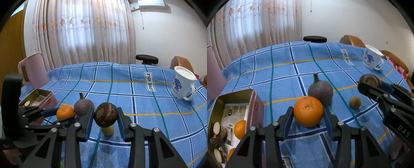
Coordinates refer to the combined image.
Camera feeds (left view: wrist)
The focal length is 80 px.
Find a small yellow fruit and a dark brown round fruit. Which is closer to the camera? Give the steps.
Small yellow fruit: pixel (107, 130), depth ≈ 13.7 cm
Dark brown round fruit: pixel (105, 115), depth ≈ 9.8 cm
Compare the depths: 9.8 < 13.7
Closer: dark brown round fruit
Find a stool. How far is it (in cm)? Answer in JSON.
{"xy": [146, 59], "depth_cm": 156.8}
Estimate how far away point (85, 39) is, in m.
1.073
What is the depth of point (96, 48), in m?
1.269
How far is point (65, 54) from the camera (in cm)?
94.6
